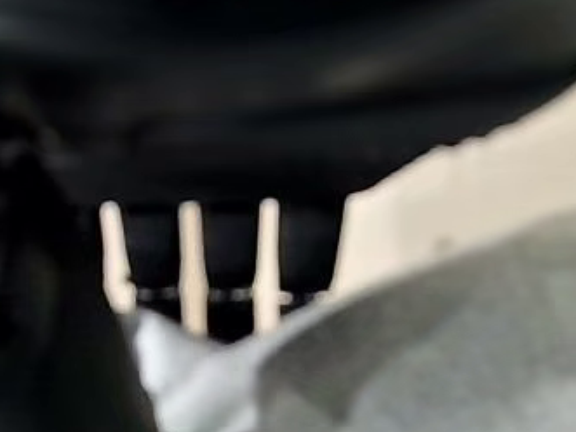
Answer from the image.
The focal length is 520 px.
<question>What distance separates the spot at (258, 366) from the camera in meters? A rough figure will do.</question>
<answer>0.11 metres, roughly.</answer>
<question>how far is the spot at (338, 140) from the spot at (188, 157) in real life
I need it in meters. A rough figure will do.</question>
<answer>It's about 0.02 metres.</answer>
<question>distance camera the spot at (214, 274)
I need it in meters. A rough figure will do.</question>
<answer>I'd estimate 0.13 metres.</answer>
<question>I'd like the distance from the camera to the spot at (145, 321). I need it in meters. A rough figure will do.</question>
<answer>The spot at (145, 321) sits about 0.12 metres away.</answer>
<question>Assess if the spot at (561, 279) is at a larger distance from the camera than the spot at (188, 157). Reply YES or NO.</question>
<answer>YES</answer>
<question>How far does the camera sit from the spot at (338, 140) in meters? A rough figure will do.</question>
<answer>0.06 metres, roughly.</answer>
